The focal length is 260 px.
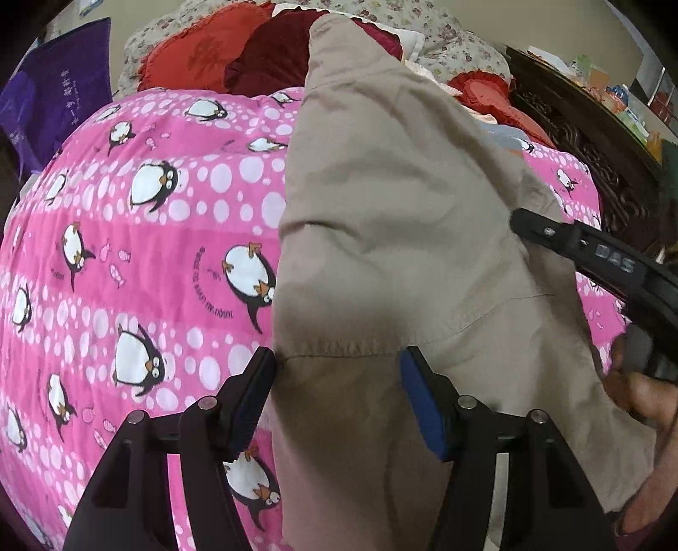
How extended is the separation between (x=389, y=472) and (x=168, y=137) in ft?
1.05

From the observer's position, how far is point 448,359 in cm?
11.8

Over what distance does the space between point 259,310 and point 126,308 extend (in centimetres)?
11.1

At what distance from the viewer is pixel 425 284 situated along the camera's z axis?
127mm

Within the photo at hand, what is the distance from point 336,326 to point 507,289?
0.341 ft

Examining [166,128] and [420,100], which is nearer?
[420,100]

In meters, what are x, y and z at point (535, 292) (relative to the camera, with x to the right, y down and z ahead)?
(0.126, 0.005, 0.132)

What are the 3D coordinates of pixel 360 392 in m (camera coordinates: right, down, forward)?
(0.010, 0.049, 0.110)

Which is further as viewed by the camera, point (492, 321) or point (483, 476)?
point (492, 321)

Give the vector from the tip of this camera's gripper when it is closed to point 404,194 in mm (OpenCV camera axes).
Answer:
(35, -83, 0)

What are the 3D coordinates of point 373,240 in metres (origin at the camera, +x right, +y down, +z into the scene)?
(0.017, -0.022, 0.126)

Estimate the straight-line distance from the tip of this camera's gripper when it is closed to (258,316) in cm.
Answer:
6.6

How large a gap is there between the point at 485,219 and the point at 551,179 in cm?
37.0

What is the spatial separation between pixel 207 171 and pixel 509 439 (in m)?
0.22

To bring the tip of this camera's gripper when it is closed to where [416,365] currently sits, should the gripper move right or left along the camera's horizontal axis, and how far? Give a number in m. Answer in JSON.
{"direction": "right", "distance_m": 0.031}

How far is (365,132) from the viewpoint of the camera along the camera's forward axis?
0.418 feet

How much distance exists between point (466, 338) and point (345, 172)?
0.11 m

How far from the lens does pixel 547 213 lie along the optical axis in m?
0.14

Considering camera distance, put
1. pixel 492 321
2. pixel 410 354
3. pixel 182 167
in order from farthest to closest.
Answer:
pixel 182 167 → pixel 492 321 → pixel 410 354

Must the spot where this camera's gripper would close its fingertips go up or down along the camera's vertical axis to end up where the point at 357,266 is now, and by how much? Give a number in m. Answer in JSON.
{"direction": "up", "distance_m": 0.043}

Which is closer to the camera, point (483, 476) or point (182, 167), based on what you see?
point (483, 476)

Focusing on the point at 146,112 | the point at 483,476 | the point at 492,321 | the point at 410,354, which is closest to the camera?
the point at 483,476

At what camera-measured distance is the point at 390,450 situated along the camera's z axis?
0.10m

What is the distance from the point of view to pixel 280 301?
0.12 metres

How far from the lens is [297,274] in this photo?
0.12m

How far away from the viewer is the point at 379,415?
4.21 inches

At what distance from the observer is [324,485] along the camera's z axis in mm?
97
